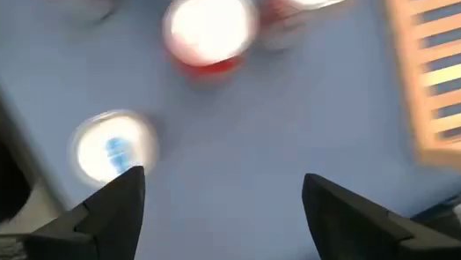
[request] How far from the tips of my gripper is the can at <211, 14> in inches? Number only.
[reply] 5.9
